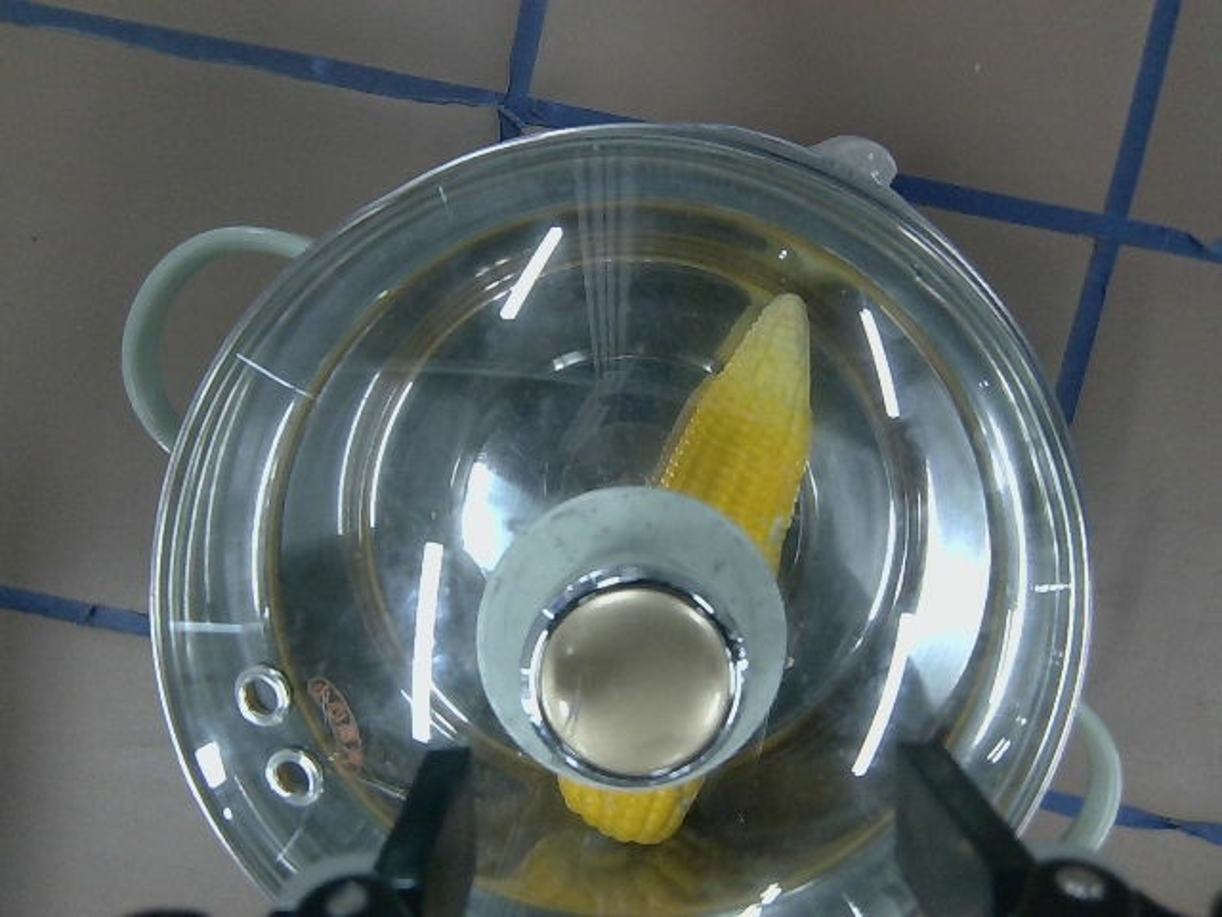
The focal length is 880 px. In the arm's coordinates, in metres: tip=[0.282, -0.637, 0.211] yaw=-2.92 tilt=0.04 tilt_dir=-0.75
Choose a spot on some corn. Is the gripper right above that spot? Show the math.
Corn: at (753, 432)
Spot straight below the gripper: (679, 754)
Offset right in the picture ≈ 0.028 m
Offset up in the picture ≈ 0.059 m
Picture right, in the arm's axes = (cos(yaw), sin(yaw)) = (cos(-2.92), sin(-2.92)) = (-0.976, -0.220)
Picture up, in the arm's axes = (-sin(yaw), cos(yaw)) = (0.220, -0.976)
Move = offset right · picture right + offset up · picture up = 0.028 · (-0.976, -0.220) + 0.059 · (0.220, -0.976) = (-0.014, -0.064) m
Goal = tip + move = (0.282, -0.637) + (-0.014, -0.064) = (0.268, -0.701) m
Length of the move = √((-0.014)² + (-0.064)²) = 0.066 m
Lined up (within 0.02 m)? 0.066 ≥ 0.02, so no
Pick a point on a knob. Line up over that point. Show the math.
Knob: at (638, 677)
Spot straight below the gripper: (679, 754)
Offset right in the picture ≈ -0.008 m
Offset up in the picture ≈ 0.016 m
Picture right, in the arm's axes = (cos(yaw), sin(yaw)) = (cos(-2.92), sin(-2.92)) = (-0.976, -0.220)
Picture up, in the arm's axes = (-sin(yaw), cos(yaw)) = (0.220, -0.976)
Move = offset right · picture right + offset up · picture up = -0.008 · (-0.976, -0.220) + 0.016 · (0.220, -0.976) = (0.011, -0.014) m
Goal = tip + move = (0.282, -0.637) + (0.011, -0.014) = (0.293, -0.651) m
Length of the move = √(0.011² + (-0.014)²) = 0.018 m
Already lined up (within 0.02 m)? 0.018 < 0.02, so yes
